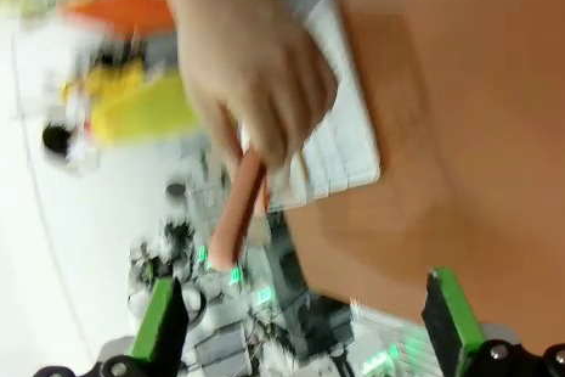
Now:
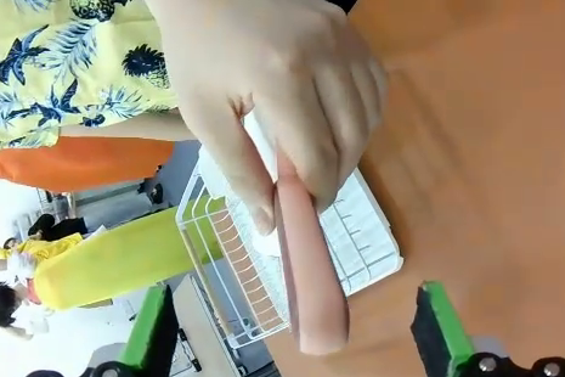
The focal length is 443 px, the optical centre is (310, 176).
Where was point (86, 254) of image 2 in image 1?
[142, 100]
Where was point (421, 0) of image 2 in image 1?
out of view
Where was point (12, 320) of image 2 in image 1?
[67, 160]
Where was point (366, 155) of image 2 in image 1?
[367, 79]
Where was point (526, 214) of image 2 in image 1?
[469, 170]
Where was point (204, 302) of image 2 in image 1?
hidden
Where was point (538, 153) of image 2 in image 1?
[484, 127]
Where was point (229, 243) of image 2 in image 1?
hidden
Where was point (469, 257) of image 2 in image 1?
[427, 186]
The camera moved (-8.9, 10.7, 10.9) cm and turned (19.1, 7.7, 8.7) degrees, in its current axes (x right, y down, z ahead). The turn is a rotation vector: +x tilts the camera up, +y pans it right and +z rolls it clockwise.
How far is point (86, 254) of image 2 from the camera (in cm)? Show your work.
Match in image 1: (142, 100)
Lens distortion: too large to triangulate
Depth ≈ 223.1 cm
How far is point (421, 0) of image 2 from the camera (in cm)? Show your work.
Match in image 1: out of view, so can't triangulate
Depth ≈ 46.5 cm
